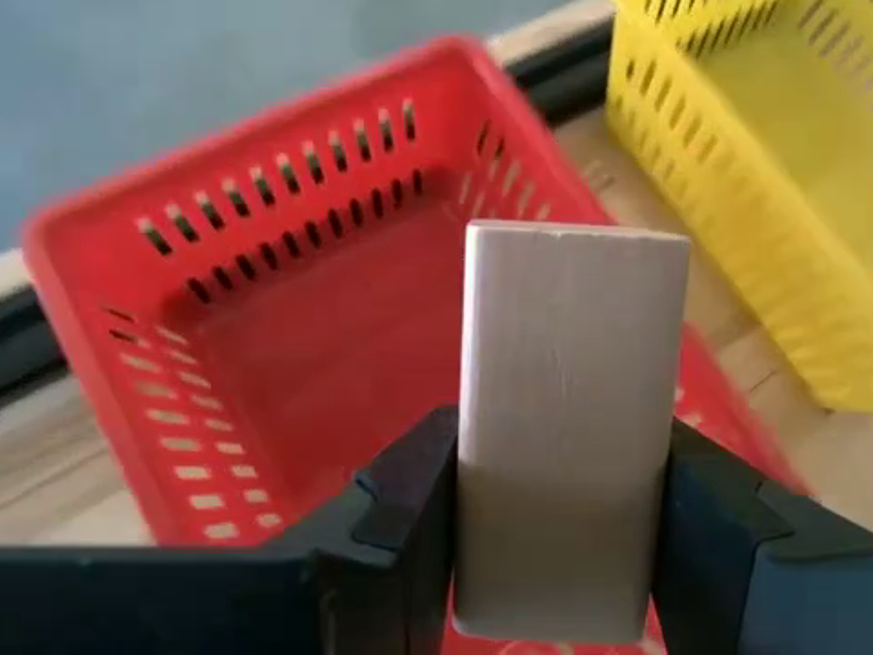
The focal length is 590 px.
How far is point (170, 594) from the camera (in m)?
0.035
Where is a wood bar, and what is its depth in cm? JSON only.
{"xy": [570, 419], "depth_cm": 8.1}
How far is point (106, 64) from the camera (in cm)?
20.3
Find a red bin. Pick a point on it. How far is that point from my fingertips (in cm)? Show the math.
Where the fingertips would meet: at (546, 436), depth: about 11.0 cm
Red bin: at (251, 346), depth: about 17.3 cm
Forward = object depth - fingertip depth = 17.3 - 11.0 = 6.3 cm
Right of the fingertips: about -8.1 cm
Down from the fingertips: about -1.5 cm
Distance = sqrt(forward^2 + right^2 + down^2) = sqrt(6.3^2 + (-8.1)^2 + (-1.5)^2) = 10.4 cm
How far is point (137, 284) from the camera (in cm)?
14.7
